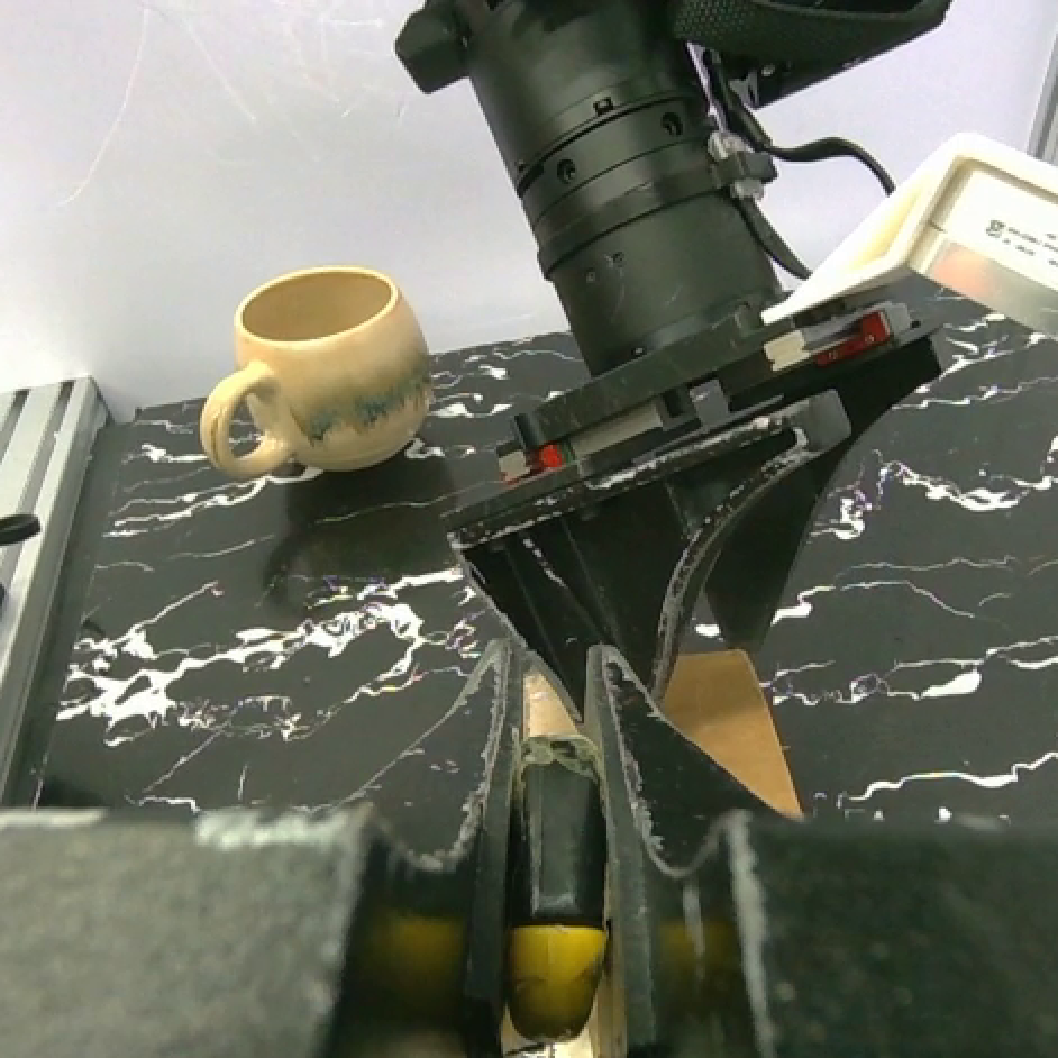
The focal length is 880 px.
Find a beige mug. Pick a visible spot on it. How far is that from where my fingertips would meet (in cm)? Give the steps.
Where the fingertips would meet: at (555, 663), depth ≈ 14.9 cm
Beige mug: at (335, 360), depth ≈ 42.8 cm
Ahead = object depth - fingertip depth = 42.8 - 14.9 = 27.9 cm
Right of the fingertips ≈ -11.0 cm
Down from the fingertips ≈ -11.1 cm
Straight-line distance = √(ahead² + right² + down²) = √(27.9² + (-11.0)² + (-11.1)²) = 32.0 cm
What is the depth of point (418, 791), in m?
0.085
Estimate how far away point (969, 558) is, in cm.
40.5
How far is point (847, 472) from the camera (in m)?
0.458
